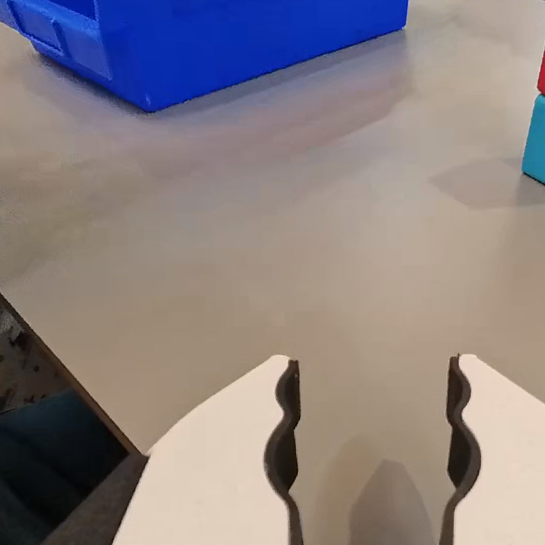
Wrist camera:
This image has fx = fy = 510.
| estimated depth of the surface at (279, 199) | 12.0 inches |
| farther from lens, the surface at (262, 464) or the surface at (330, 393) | the surface at (330, 393) |
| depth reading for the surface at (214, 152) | 14.2 inches |
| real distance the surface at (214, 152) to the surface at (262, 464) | 11.6 inches |
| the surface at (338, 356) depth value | 7.9 inches |
